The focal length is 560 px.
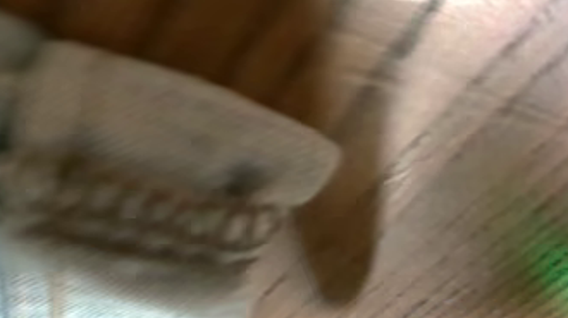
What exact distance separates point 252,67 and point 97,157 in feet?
0.076

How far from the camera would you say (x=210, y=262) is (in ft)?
0.285

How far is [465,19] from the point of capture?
0.238 feet

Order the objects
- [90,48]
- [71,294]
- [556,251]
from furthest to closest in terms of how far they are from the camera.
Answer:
[556,251], [71,294], [90,48]

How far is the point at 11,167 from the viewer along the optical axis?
68 millimetres

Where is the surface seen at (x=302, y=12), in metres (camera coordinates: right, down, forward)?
(0.002, -0.017, 0.067)

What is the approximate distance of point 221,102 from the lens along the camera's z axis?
7.1 cm

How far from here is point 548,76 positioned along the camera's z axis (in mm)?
81

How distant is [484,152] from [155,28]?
0.169 ft

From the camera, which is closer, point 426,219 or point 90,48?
point 90,48

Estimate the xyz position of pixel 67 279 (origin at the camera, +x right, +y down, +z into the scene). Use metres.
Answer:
(-0.033, 0.019, 0.081)

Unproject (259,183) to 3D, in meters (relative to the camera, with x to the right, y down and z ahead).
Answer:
(-0.004, 0.003, 0.080)

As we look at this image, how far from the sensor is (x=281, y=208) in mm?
85

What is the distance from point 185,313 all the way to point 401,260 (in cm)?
3.8

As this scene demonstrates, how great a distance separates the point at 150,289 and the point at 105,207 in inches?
0.73

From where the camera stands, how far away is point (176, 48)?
0.217ft

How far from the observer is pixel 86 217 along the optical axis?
75 mm

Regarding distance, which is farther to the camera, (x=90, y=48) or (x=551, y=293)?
(x=551, y=293)

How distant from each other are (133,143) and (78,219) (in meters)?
0.015

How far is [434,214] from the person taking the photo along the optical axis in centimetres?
9.4

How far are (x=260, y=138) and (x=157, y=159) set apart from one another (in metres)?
0.014

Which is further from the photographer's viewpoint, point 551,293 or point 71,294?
point 551,293

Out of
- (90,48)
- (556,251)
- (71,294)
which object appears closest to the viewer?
(90,48)
